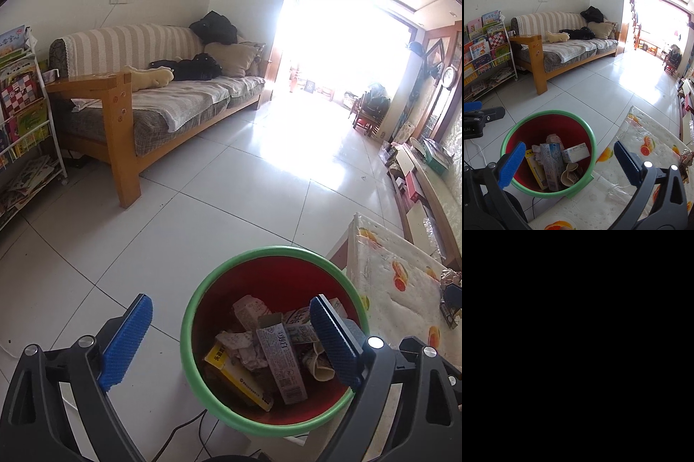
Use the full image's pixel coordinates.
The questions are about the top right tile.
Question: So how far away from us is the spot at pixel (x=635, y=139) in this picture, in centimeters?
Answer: approximately 31.1 centimeters

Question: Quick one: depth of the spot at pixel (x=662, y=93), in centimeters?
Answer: approximately 135.8 centimeters

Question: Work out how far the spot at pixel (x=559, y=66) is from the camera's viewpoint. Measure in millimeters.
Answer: approximately 988 millimeters

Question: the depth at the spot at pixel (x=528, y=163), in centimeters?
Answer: approximately 29.4 centimeters

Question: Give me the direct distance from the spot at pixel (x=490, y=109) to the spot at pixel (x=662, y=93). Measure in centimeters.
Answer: approximately 197.3 centimeters

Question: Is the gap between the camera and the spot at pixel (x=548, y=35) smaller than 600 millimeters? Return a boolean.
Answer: false

